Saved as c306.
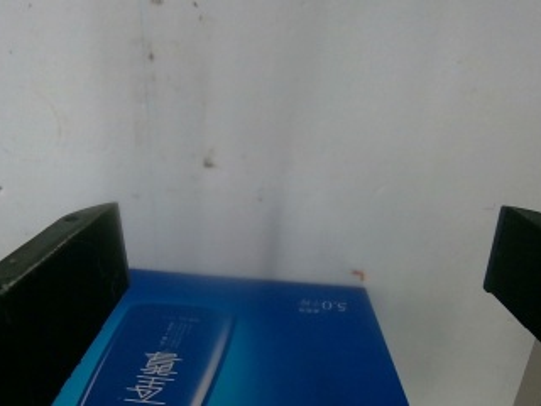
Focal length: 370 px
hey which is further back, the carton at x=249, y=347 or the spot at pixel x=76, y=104 spot at pixel x=76, y=104
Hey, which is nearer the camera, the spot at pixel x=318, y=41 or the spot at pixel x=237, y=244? spot at pixel x=318, y=41
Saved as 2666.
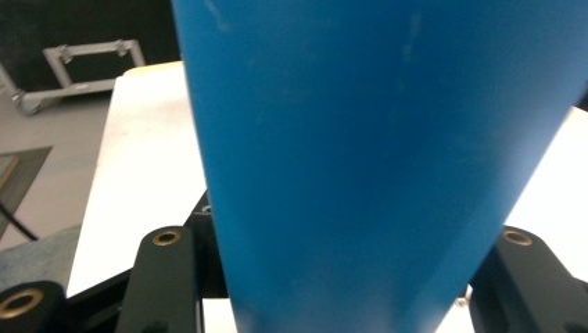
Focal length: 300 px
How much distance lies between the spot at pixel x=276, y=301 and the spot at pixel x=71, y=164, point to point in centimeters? 178.8
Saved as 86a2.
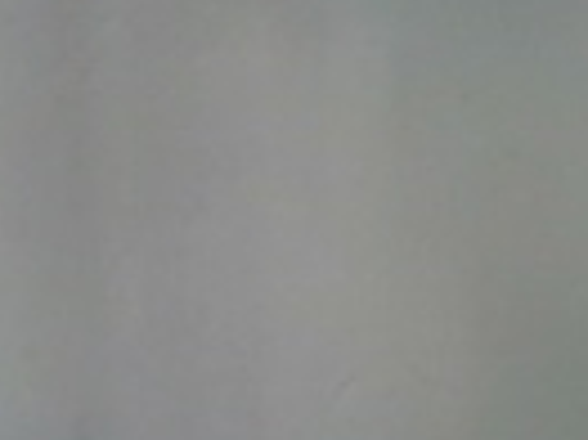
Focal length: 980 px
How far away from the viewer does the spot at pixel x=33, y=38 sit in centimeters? 27.5
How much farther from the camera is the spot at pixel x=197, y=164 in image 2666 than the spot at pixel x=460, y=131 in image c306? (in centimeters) 5.7
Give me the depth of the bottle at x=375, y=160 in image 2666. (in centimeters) 4.2
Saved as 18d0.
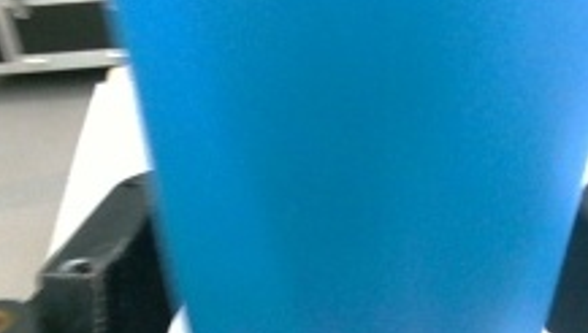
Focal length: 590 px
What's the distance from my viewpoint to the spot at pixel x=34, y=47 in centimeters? 214.3
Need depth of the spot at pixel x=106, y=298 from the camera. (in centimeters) 7.3
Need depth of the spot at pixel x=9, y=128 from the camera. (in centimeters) 195.2
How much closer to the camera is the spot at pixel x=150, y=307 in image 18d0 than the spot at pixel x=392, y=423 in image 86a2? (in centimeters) 21.1
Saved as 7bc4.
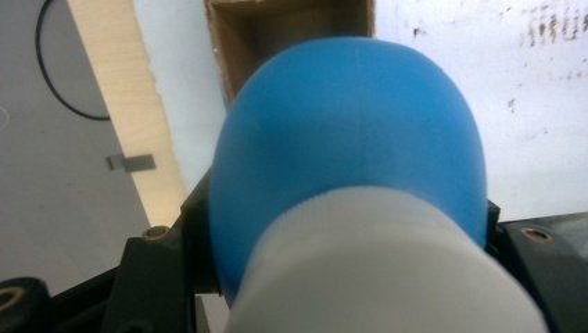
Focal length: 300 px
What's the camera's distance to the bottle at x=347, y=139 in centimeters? 7.6
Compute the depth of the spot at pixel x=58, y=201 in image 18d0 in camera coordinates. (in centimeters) 159.7
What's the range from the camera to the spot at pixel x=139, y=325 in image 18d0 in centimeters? 8.2
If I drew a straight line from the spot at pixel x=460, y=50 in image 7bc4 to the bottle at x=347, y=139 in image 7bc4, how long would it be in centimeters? 33.6
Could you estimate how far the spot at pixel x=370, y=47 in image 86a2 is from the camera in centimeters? 27.7
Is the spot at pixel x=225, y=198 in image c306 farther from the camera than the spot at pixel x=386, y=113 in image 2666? yes
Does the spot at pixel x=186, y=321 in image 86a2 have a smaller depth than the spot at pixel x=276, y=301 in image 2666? no
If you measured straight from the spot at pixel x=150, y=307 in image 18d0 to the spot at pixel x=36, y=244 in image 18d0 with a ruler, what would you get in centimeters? 149.8
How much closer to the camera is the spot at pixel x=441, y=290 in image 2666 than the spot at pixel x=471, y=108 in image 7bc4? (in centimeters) 29.4
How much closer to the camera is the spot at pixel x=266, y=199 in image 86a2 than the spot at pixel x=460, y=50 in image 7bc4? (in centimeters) 5.2
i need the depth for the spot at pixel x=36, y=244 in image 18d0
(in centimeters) 144.2
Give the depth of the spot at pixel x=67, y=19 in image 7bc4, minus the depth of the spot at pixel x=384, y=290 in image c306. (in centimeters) 64.6
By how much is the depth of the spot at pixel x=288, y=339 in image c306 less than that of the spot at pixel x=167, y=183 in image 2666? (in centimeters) 6.3
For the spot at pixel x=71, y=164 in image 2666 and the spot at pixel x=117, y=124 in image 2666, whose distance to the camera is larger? spot at pixel x=71, y=164 in image 2666
